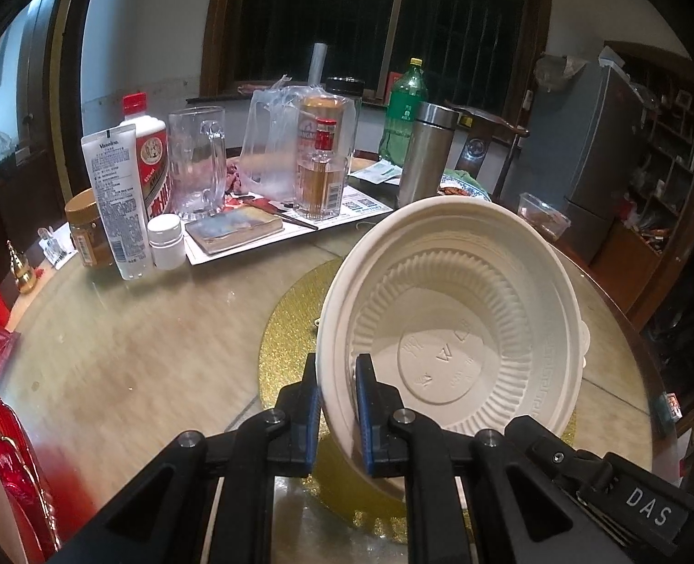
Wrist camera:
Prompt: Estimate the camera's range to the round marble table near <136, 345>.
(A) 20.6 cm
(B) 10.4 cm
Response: (A)

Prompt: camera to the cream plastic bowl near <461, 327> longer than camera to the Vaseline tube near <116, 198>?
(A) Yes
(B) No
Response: (B)

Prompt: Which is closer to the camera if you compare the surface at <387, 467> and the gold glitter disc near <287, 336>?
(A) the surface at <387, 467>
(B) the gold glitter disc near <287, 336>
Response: (A)

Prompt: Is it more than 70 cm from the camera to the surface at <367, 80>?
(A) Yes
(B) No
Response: (A)

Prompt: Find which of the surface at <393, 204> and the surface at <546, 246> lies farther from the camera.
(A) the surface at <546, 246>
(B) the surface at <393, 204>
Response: (B)

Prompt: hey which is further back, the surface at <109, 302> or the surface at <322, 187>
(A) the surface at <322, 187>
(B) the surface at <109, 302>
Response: (A)

